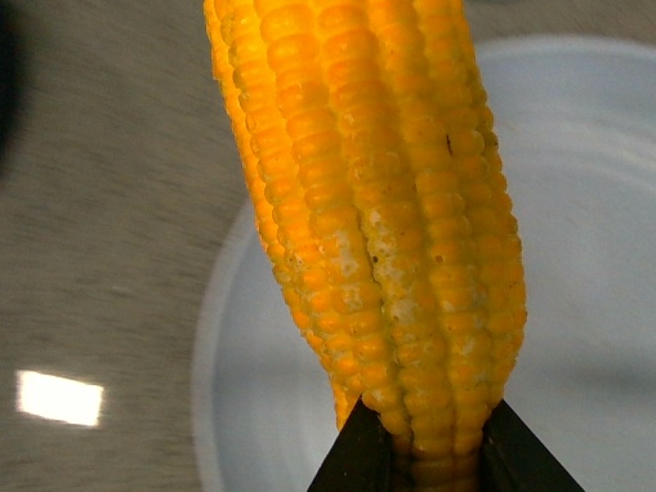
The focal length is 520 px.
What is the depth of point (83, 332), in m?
0.212
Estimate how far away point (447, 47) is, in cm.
8.1
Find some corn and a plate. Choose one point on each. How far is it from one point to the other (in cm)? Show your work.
Corn: pixel (346, 70), depth ≈ 7.7 cm
Plate: pixel (643, 151), depth ≈ 17.7 cm
Difference in the image plane ≈ 9.9 cm
Depth difference = 17.7 - 7.7 = 10.0 cm
Total distance = sqrt(difference in the image plane^2 + depth difference^2) = sqrt(9.9^2 + 10.0^2) = 14.1 cm
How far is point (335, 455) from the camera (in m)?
0.075
